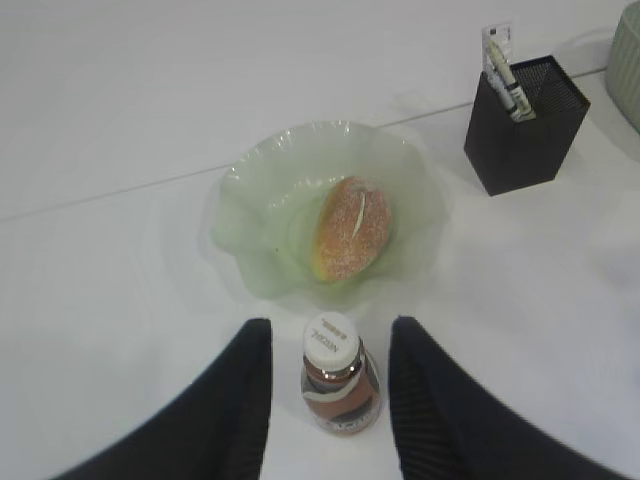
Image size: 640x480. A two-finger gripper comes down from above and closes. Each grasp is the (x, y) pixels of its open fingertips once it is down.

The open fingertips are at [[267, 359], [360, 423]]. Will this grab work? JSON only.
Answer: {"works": false, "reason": "slips"}

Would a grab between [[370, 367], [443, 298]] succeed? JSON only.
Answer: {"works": false, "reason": "finger_hits_object"}

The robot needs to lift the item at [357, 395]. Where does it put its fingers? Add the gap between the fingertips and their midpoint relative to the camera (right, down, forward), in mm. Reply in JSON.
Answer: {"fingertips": [[289, 378], [384, 355]], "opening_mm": 59, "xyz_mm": [10, 86, 296]}

